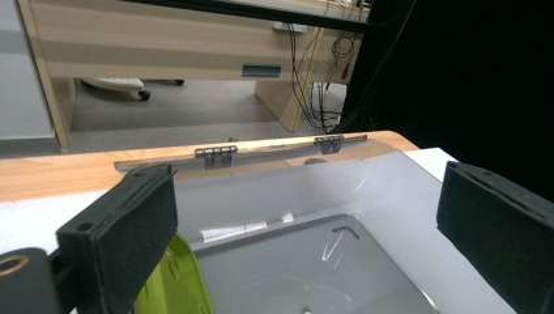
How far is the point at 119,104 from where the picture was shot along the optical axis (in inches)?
65.78

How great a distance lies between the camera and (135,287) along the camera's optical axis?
0.228 feet

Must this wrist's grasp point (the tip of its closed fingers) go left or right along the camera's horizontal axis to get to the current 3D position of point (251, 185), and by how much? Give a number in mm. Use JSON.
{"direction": "left", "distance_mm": 32}

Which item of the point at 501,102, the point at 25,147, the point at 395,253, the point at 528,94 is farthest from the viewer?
the point at 25,147

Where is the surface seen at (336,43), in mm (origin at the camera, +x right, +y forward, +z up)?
(315, 1520, 607)

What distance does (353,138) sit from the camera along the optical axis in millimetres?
267

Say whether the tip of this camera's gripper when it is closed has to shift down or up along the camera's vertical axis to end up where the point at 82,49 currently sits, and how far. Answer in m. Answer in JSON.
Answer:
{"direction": "up", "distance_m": 0.422}

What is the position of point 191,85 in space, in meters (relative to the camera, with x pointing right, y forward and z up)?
(-0.634, 2.076, 0.521)

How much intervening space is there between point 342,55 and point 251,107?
0.709 meters

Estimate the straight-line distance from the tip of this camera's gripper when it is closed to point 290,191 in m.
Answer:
0.160

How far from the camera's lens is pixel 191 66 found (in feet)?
4.289

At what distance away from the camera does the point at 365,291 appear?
24.5 cm

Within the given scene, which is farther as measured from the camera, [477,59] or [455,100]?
[455,100]

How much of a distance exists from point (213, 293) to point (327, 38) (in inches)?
58.16

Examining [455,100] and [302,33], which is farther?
[302,33]

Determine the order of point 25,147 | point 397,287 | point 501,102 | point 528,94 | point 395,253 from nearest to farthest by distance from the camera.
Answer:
1. point 397,287
2. point 395,253
3. point 528,94
4. point 501,102
5. point 25,147

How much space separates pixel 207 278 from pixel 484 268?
0.199 m

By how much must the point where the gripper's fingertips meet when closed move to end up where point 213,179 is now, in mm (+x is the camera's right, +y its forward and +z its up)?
(-57, 96, -10)

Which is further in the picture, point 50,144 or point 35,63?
point 50,144

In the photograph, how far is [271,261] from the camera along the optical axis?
0.252 meters

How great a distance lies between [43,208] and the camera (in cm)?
25.0

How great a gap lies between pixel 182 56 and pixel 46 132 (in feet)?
2.147

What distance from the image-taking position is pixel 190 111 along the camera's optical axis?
1759 millimetres

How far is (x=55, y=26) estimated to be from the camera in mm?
1002

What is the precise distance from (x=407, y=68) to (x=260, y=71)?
702mm

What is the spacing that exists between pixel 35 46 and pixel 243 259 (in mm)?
1225

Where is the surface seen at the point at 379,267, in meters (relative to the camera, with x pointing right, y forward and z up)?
(0.097, 0.269, -0.105)
